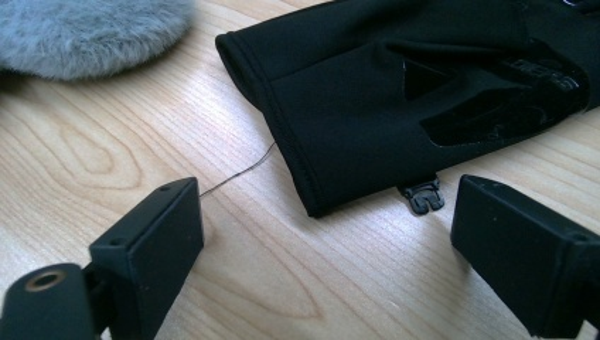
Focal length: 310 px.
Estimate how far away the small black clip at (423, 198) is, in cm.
11.0
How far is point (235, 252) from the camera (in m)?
0.098
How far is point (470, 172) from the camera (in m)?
0.113
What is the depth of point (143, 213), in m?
0.066
